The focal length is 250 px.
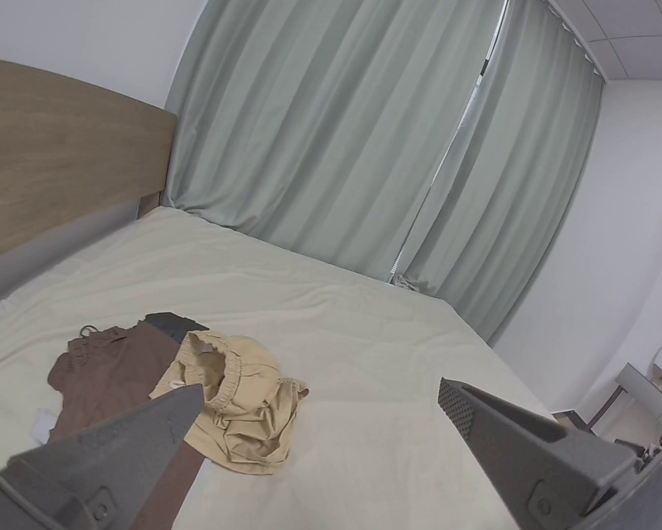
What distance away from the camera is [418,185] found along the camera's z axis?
1412mm

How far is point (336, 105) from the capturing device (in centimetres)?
117.2

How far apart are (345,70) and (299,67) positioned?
0.241m

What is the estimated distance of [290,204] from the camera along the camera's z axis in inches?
52.55

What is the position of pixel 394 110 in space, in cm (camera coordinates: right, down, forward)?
(34.9, -82.3, 120.7)

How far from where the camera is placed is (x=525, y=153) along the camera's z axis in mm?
1414

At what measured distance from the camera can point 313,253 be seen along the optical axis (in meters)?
1.486

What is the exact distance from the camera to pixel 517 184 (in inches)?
59.19

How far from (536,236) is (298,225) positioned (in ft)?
6.126

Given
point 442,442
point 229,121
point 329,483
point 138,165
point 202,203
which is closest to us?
point 329,483

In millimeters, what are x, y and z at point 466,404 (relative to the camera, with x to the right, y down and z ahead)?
(49, 50, 78)

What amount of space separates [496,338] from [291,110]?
242.5 cm

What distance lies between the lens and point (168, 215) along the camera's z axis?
1.058m

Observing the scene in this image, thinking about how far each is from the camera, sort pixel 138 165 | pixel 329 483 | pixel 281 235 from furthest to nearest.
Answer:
pixel 281 235 → pixel 138 165 → pixel 329 483

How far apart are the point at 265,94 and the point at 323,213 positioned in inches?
27.15

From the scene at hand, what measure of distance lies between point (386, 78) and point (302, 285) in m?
1.160

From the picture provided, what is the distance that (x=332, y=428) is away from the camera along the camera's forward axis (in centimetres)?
48.6

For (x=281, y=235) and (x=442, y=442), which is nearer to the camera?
(x=442, y=442)

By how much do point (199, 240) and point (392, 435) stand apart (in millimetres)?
992

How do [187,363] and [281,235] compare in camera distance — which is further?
[281,235]

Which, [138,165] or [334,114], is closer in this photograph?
[138,165]

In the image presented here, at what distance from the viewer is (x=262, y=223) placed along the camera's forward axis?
135.3cm

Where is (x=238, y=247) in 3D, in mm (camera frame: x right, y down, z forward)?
(-427, -80, 1118)
